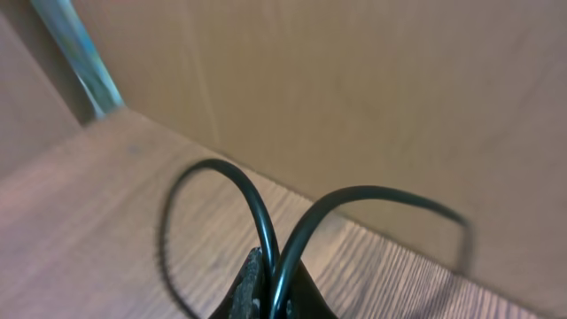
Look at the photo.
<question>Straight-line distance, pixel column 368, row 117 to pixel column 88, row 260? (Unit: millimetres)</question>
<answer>approximately 317 mm</answer>
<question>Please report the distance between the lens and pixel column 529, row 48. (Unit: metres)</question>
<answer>approximately 0.146 m</answer>
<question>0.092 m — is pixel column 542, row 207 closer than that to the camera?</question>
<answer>nope</answer>
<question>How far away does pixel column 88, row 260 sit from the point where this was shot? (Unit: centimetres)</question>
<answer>approximately 30.3 cm</answer>
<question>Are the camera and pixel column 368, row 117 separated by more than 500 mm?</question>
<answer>nope</answer>
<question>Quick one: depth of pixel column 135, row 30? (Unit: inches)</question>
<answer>approximately 12.6 in</answer>
